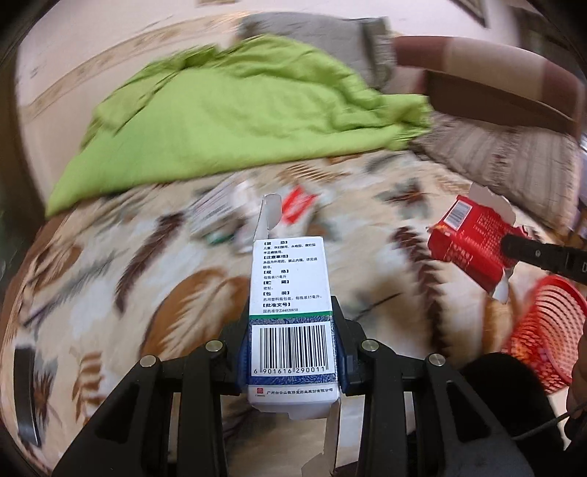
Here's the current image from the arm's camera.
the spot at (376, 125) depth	594 mm.
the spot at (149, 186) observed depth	473 mm.
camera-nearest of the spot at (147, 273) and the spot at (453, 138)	The spot at (147, 273).
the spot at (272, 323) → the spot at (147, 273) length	249 mm.
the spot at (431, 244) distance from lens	159 mm.
